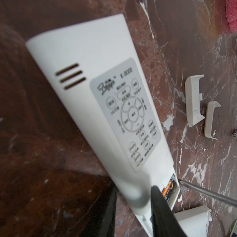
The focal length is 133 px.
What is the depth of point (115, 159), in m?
0.077
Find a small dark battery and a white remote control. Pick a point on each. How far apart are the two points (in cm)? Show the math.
Small dark battery: at (235, 132), depth ≈ 35.0 cm
White remote control: at (108, 114), depth ≈ 7.0 cm
Gap across the image ≈ 28.6 cm
Depth gap = 35.0 − 7.0 = 28.0 cm
Distance = √(gap across the image² + depth gap²) = √(28.6² + 28.0²) = 40.0 cm
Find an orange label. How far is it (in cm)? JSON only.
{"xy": [167, 189], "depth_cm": 11.9}
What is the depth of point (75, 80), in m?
0.059
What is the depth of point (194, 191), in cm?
19.9
